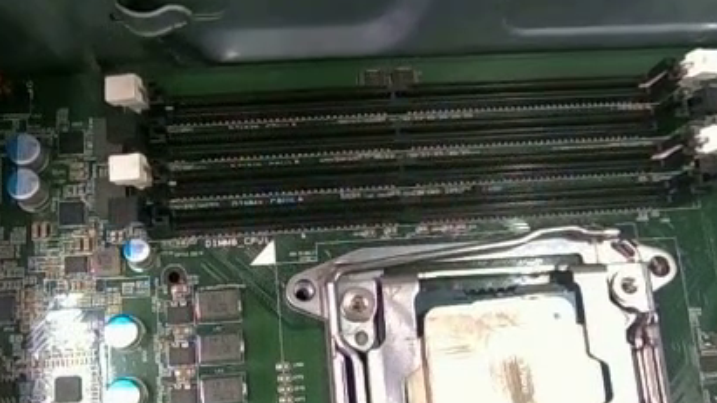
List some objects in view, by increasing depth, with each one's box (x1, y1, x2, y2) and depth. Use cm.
1. cylindrical capacitor: [105, 314, 145, 351], 16.3 cm
2. cylindrical capacitor: [122, 237, 154, 272], 16.6 cm
3. cylindrical capacitor: [7, 167, 51, 213], 16.8 cm
4. cylindrical capacitor: [5, 133, 49, 173], 17.0 cm
5. black RAM slot: [160, 66, 675, 122], 18.0 cm
6. black RAM slot: [167, 154, 652, 199], 18.1 cm
7. black RAM slot: [164, 106, 658, 147], 18.2 cm
8. black RAM slot: [155, 181, 684, 234], 18.4 cm
9. black RAM slot: [154, 120, 658, 161], 18.4 cm

